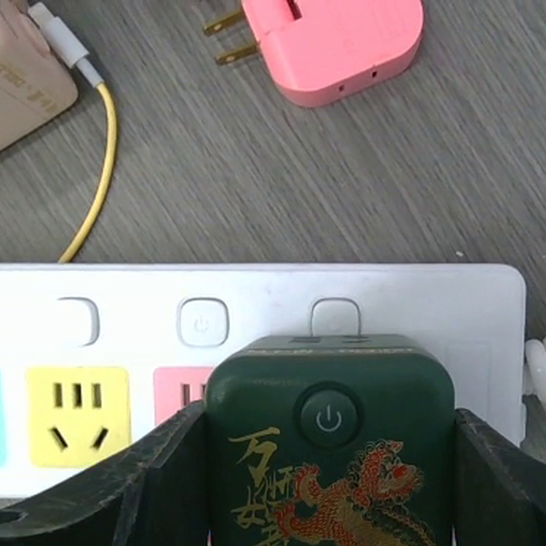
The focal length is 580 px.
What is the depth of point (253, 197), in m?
0.215
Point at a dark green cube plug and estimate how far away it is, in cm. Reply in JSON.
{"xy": [331, 427], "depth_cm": 12.6}
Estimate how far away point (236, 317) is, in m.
0.185
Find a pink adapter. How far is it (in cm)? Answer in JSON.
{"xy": [328, 50], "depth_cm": 19.6}
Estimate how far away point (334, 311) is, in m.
0.184
